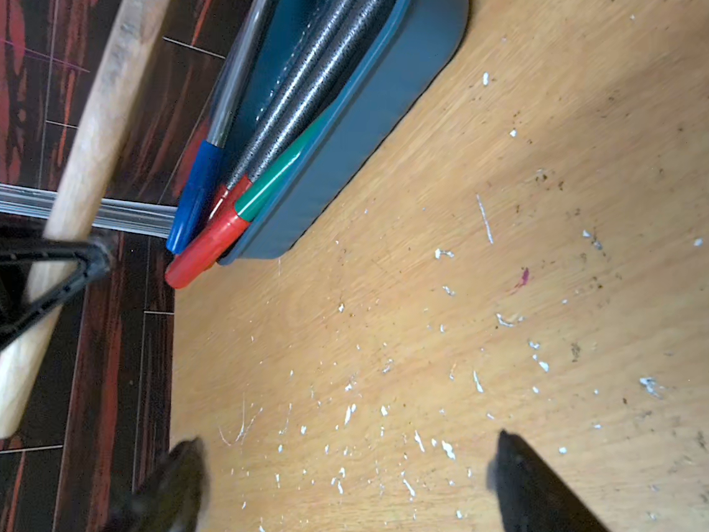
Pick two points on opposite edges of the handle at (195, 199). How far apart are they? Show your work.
Real span ≈ 10.9 cm
Edge pixels: (177, 253), (214, 145)
Span in the image = √((214 - 177)² + (253 - 145)²) = 114 px
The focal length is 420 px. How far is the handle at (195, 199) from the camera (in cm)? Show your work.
Distance = focal length × real span / span in the image = 420 × 10.9 / 114 = 40.2 cm
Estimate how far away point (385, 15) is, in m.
0.325
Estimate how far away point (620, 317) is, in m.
0.189
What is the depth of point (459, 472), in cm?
24.6
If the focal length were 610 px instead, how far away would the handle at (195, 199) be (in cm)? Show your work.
Distance = focal length × real span / span in the image = 610 × 10.9 / 114 = 58.3 cm
